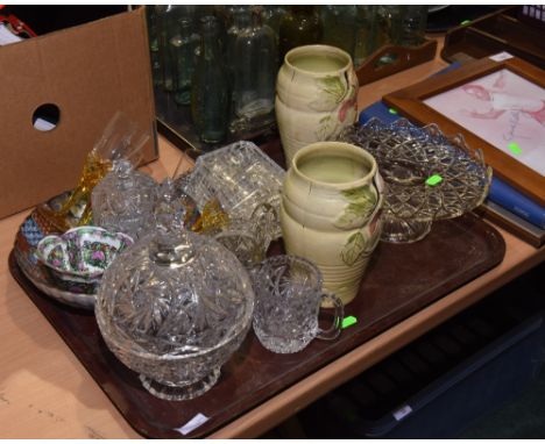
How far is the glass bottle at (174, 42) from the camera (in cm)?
128.5
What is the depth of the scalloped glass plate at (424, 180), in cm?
106.2
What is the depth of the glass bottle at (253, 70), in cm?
124.1
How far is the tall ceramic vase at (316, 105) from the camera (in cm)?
103.3
